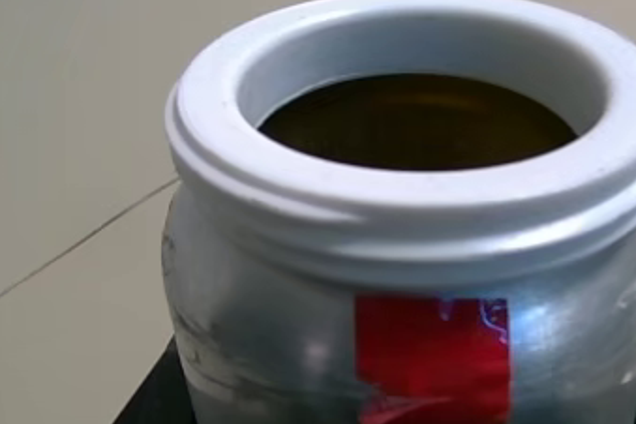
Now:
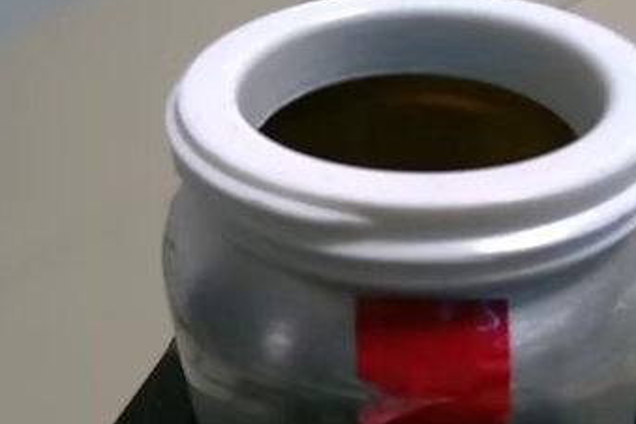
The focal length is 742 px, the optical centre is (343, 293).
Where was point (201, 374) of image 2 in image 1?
on the gripper
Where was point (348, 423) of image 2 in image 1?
on the gripper
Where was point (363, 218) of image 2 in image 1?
moved
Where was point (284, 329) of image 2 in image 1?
moved
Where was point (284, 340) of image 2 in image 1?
moved
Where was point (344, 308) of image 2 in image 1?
moved
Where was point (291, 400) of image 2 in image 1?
on the gripper
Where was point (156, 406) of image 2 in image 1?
on the gripper
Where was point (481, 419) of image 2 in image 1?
on the gripper
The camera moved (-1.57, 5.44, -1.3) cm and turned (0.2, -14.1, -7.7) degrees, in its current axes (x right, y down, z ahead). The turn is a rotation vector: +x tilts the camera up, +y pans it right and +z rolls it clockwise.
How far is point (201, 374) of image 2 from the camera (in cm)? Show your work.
Match in image 1: it moves with the camera, so can't triangulate
Estimated depth ≈ 7.5 cm
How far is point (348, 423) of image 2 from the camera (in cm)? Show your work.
Match in image 1: it moves with the camera, so can't triangulate
Estimated depth ≈ 6.6 cm
